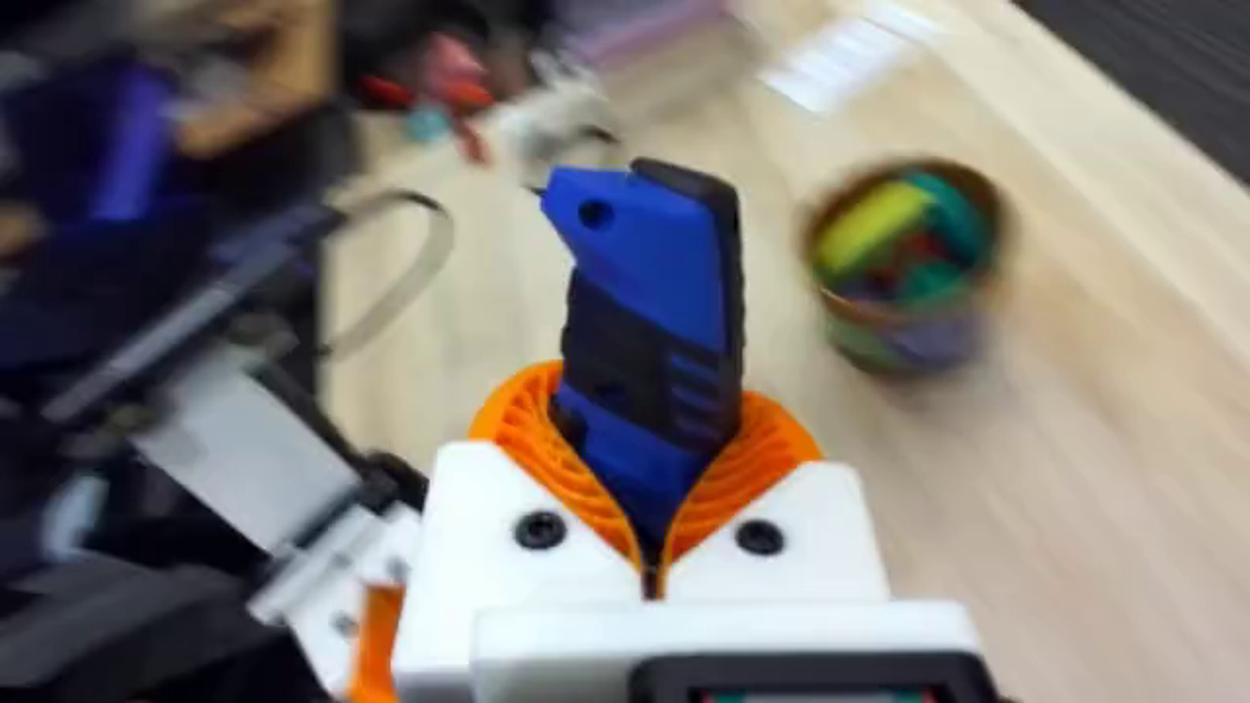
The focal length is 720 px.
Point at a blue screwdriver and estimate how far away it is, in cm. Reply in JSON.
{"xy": [645, 334], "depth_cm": 16.6}
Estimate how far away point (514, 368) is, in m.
0.647
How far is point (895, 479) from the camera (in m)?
0.489
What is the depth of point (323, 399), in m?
0.705
